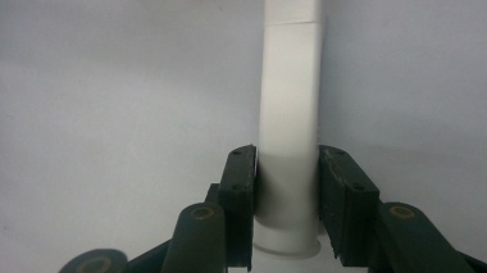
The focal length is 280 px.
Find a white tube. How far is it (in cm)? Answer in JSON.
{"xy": [288, 127], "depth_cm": 7.7}
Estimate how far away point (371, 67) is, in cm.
9.9
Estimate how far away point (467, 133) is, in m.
0.092
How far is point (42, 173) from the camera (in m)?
0.161
